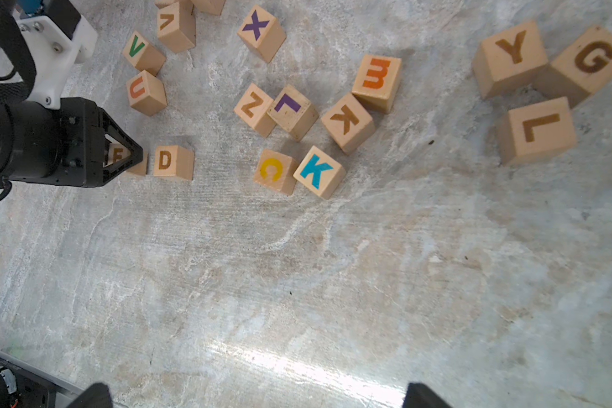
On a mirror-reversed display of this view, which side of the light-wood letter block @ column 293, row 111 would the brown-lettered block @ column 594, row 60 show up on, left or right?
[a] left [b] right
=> [a] left
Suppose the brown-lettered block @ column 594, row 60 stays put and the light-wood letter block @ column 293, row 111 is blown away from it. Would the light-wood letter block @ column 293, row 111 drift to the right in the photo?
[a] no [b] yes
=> [a] no
